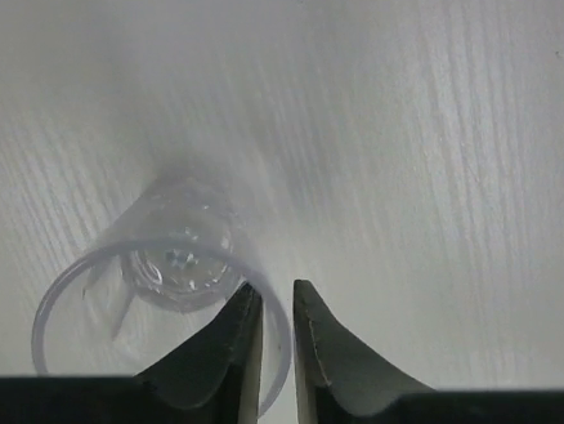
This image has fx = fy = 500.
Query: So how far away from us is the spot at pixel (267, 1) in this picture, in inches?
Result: That's 6.5 in.
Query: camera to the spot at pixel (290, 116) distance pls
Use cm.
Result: Looks like 17.7 cm.
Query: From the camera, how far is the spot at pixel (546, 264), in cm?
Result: It's about 20.5 cm away.
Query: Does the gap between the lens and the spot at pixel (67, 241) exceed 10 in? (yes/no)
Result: No
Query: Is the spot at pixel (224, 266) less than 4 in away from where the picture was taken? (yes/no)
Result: No
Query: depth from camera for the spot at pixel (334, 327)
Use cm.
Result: It's about 10.3 cm away.
